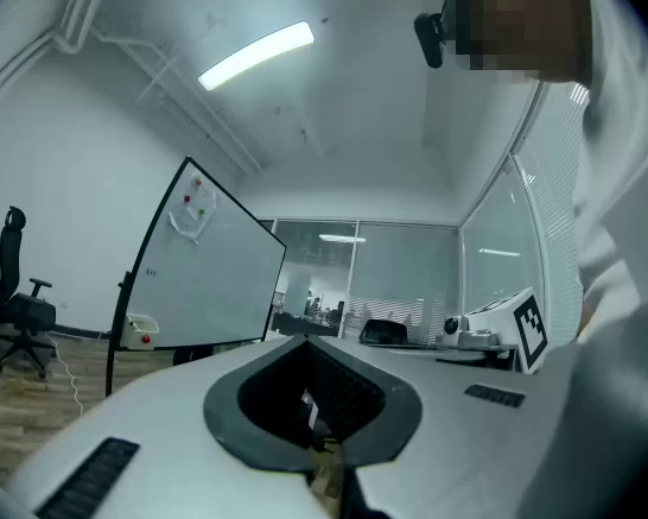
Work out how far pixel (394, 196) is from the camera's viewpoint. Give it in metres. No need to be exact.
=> 2.30 metres.
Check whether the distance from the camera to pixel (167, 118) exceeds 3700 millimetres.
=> No.
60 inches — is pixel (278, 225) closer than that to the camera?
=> No.
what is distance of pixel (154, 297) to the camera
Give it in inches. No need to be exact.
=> 23 inches.
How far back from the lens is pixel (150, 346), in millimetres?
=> 477 millimetres.
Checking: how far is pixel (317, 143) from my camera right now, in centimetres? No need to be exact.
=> 250 centimetres.
